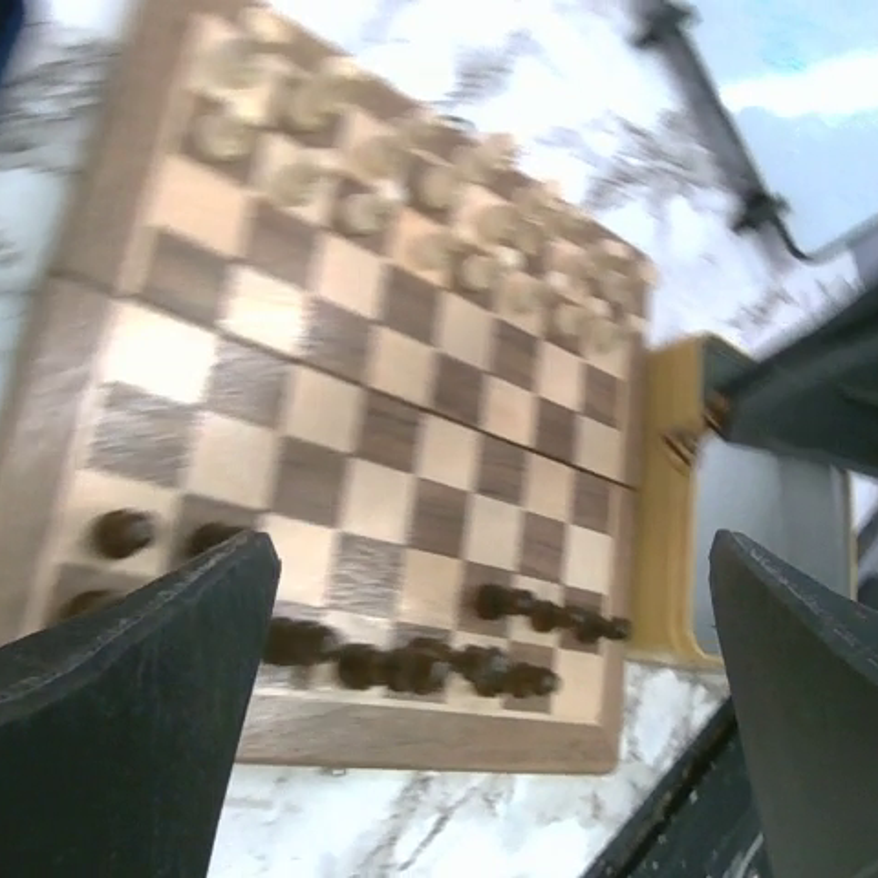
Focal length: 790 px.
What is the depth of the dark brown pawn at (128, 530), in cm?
23.1
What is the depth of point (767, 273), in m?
0.623
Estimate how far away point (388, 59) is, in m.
0.391
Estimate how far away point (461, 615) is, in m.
0.337
